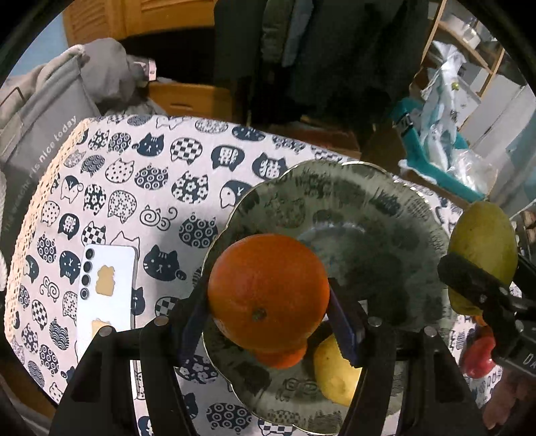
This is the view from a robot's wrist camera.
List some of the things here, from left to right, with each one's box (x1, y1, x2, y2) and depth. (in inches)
- white smartphone: [77, 244, 137, 359], 6.2 in
- green glass bowl: [203, 160, 456, 435], 8.5 in
- yellow lemon: [314, 334, 361, 406], 4.4 in
- teal plastic basket: [390, 98, 485, 203], 13.5 in

